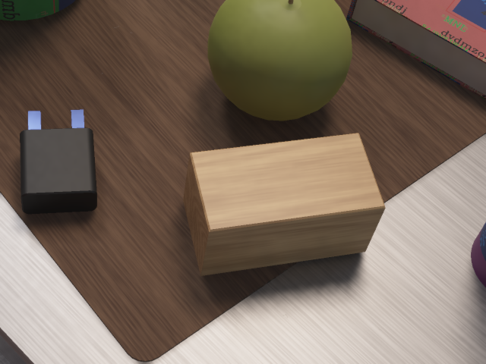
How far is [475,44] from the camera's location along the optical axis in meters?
0.564

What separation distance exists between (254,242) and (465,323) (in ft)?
0.378

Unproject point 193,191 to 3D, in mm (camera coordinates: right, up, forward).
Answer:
(-24, -5, 481)

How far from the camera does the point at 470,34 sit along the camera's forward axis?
568mm

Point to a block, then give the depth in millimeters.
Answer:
(281,202), 467 millimeters

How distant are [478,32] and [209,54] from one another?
159 millimetres

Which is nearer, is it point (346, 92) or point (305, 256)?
point (305, 256)

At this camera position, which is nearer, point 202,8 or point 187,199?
point 187,199

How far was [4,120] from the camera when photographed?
20.76 inches

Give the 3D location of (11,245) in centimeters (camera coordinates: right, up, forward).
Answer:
(-11.3, -3.1, 48.9)

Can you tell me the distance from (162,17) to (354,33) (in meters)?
0.113

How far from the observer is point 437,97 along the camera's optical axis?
57.3 cm

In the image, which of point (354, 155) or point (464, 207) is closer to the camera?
point (354, 155)

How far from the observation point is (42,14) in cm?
56.0

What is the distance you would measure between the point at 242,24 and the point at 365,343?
0.168m

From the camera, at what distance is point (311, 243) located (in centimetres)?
48.8

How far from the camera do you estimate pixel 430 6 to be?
1.891ft

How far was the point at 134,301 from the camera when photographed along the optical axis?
478 mm
